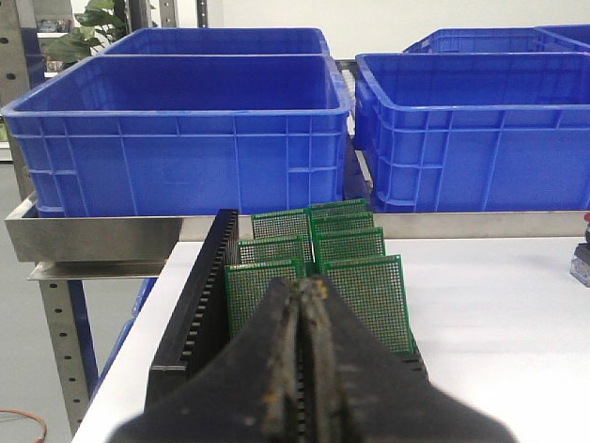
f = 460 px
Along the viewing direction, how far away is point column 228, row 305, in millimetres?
372
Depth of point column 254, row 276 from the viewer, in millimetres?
372
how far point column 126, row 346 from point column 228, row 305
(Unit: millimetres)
117
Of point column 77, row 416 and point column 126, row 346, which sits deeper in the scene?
point column 77, row 416
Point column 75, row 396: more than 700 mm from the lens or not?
Yep
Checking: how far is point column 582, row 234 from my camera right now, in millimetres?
629
